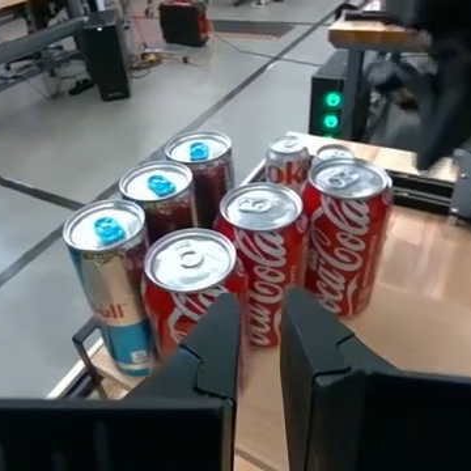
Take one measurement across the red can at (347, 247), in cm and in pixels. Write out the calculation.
Physical span: about 12.7 cm
Opposite edges: (347, 158), (347, 315)
Span in pixels = 315 - 158 = 157 px
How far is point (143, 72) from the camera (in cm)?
396.3
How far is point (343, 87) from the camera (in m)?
1.999
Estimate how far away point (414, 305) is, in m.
0.362
